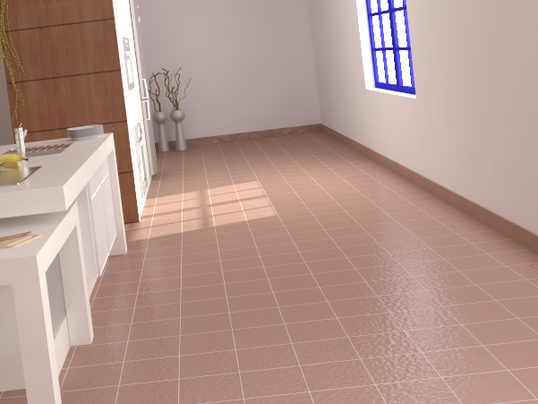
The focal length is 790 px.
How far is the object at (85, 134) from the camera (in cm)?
514.0
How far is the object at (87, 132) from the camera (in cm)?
514.0
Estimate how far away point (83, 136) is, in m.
5.131
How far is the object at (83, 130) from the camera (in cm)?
513.9
